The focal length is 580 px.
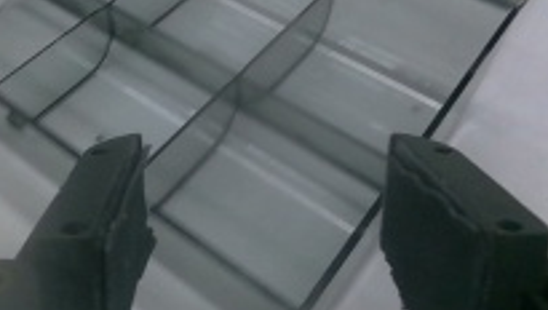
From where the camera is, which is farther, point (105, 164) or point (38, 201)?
point (38, 201)

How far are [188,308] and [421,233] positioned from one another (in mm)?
96

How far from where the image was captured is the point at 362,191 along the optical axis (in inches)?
7.45

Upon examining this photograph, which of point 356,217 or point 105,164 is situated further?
point 356,217

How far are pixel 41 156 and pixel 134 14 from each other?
0.263ft

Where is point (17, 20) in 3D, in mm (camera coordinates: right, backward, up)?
(-106, -231, 56)

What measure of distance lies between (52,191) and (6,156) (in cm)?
2.3

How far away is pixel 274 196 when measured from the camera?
0.617 ft

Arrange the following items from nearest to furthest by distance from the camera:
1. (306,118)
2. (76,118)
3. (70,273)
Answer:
(70,273) < (306,118) < (76,118)

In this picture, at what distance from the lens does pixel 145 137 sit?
7.83 inches

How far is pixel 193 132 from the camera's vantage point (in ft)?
0.618

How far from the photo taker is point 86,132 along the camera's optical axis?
0.198 meters

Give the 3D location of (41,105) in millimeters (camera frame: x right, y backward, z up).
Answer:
(-85, -204, 18)

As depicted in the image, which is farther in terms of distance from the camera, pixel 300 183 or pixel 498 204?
pixel 300 183

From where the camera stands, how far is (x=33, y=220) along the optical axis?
0.178 metres

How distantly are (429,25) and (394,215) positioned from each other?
14.1cm

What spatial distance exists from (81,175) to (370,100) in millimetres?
147

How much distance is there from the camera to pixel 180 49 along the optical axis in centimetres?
19.4

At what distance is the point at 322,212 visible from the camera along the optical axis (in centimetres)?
18.6

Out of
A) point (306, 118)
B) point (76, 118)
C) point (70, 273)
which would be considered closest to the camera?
point (70, 273)

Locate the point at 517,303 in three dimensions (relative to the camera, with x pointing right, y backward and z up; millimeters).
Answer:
(30, -74, -18)

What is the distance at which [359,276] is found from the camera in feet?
0.573
